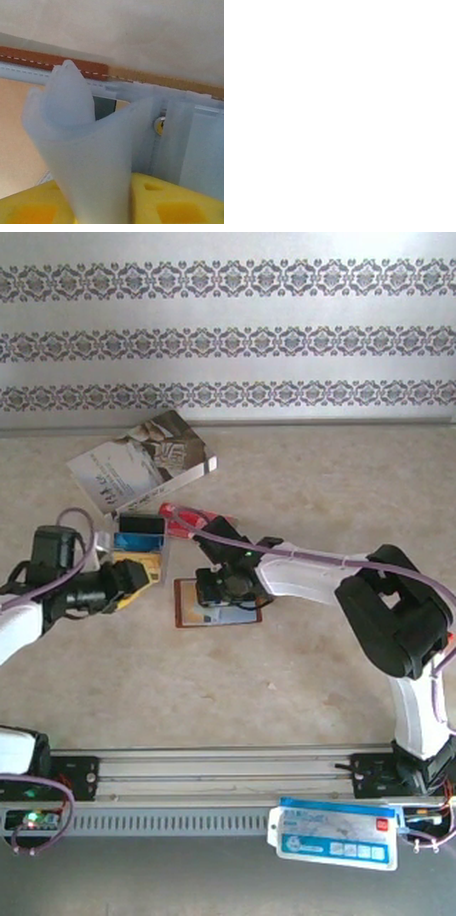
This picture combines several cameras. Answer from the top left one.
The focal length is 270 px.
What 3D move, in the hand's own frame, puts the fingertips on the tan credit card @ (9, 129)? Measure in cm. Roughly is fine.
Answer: Left 4cm; up 1cm; forward 1cm
